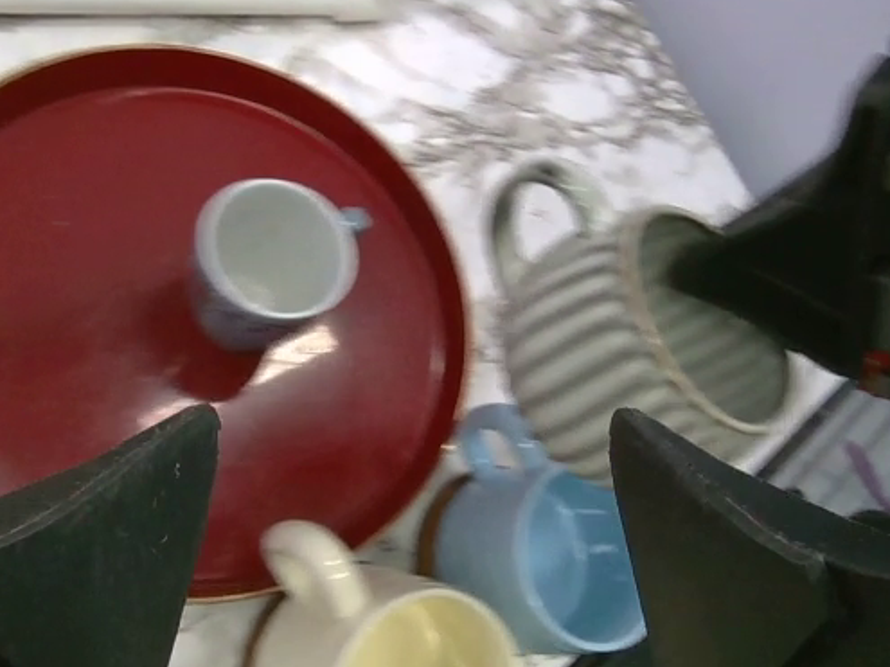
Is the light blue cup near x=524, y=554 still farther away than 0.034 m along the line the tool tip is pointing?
Yes.

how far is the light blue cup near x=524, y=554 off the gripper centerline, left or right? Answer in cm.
Right by 4.4 cm.

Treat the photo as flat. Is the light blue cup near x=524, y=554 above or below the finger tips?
Below.

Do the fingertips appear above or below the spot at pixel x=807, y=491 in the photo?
Above.

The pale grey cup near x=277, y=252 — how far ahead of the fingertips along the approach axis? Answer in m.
0.185 m.

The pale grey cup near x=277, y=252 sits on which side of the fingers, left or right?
Left.

